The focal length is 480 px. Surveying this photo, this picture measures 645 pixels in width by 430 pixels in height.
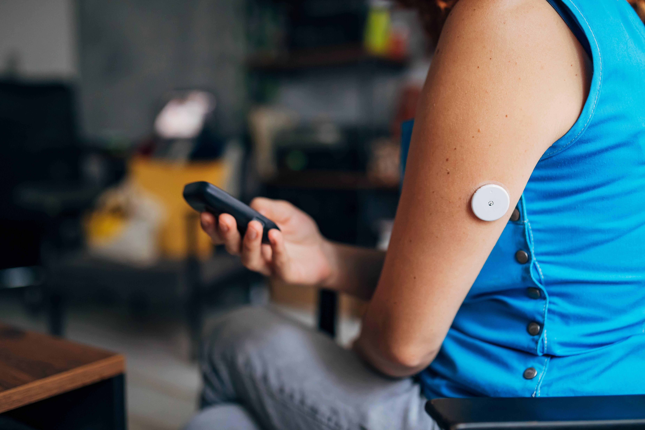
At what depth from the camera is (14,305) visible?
8.46 ft

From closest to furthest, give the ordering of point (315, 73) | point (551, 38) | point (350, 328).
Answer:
point (551, 38) → point (350, 328) → point (315, 73)

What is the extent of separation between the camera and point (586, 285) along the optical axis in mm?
509

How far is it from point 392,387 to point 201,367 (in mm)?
339

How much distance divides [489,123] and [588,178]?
13 cm

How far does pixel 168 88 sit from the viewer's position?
12.0 feet

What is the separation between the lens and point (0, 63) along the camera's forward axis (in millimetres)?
3688

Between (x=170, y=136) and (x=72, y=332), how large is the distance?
1.55m

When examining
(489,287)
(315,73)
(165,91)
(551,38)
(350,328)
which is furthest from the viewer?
(165,91)

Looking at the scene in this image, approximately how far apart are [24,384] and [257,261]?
1.00 feet

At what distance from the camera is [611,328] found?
528 mm

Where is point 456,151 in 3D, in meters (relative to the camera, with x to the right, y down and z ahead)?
(0.13, -0.06, 0.45)

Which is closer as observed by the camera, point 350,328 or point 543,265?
point 543,265

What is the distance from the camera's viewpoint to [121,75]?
12.8 ft

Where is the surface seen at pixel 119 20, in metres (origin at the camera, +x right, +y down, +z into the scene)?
(-1.63, -1.56, 3.83)

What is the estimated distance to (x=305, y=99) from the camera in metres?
3.15

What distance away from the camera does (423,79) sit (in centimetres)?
270

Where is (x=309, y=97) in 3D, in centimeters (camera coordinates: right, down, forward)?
(-8, -77, 313)

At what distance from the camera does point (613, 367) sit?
537mm

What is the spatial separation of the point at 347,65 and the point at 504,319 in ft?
8.43

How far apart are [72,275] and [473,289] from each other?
1773 mm

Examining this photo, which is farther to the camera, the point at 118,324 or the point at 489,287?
the point at 118,324

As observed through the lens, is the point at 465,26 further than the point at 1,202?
No
